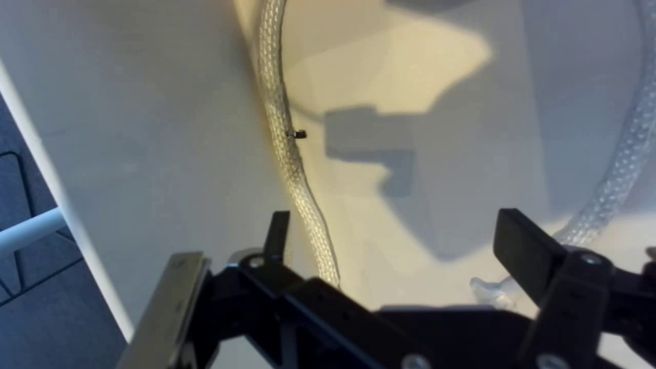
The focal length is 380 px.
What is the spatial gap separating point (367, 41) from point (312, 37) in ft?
0.120

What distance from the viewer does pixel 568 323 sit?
8.0 centimetres

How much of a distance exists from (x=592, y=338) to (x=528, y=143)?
16.7cm

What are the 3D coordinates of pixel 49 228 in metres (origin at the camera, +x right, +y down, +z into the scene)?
(-0.793, 0.124, 1.074)

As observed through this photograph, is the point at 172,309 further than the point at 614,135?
No

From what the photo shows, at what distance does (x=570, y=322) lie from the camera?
0.080 m

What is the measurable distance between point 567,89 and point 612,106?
0.023 metres

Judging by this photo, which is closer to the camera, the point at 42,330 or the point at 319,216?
the point at 319,216

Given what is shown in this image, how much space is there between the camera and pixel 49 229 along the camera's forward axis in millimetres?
1081

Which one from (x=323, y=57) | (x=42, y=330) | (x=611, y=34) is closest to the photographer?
(x=611, y=34)

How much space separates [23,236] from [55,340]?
39.72 inches

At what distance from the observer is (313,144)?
0.268m

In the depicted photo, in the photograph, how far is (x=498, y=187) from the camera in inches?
9.22

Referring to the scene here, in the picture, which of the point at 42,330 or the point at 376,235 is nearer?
the point at 376,235

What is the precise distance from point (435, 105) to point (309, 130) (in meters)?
0.087

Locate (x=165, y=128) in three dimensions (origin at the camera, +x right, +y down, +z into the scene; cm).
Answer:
(-8.2, -2.9, 19.0)

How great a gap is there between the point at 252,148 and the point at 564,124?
0.615ft

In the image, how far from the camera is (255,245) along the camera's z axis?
24.3 centimetres

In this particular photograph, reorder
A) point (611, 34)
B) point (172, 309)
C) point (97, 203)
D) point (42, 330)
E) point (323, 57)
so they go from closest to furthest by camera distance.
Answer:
point (172, 309) < point (97, 203) < point (611, 34) < point (323, 57) < point (42, 330)

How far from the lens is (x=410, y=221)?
262mm

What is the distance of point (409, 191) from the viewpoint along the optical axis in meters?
0.255

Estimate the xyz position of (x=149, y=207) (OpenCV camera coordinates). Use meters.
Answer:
(-0.084, 0.010, 0.177)

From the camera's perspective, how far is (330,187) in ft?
0.902
